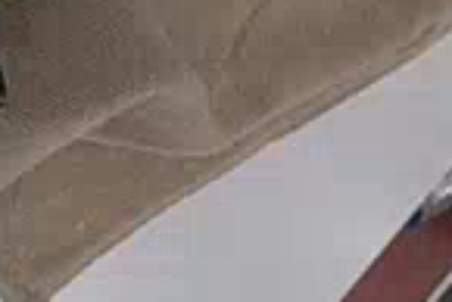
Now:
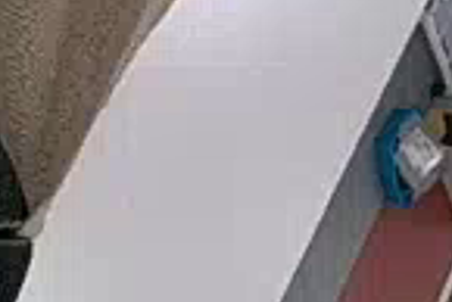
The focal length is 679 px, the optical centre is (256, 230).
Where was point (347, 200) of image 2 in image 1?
hidden
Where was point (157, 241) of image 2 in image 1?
out of view
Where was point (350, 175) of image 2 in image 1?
hidden
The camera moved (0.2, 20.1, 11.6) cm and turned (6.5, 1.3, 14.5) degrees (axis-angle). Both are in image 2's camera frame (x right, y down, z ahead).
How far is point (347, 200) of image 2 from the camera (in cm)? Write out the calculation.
Match in image 1: hidden, so can't triangulate
Estimated depth ≈ 213.8 cm
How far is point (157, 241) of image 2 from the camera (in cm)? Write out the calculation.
Match in image 1: out of view, so can't triangulate
Estimated depth ≈ 36.2 cm
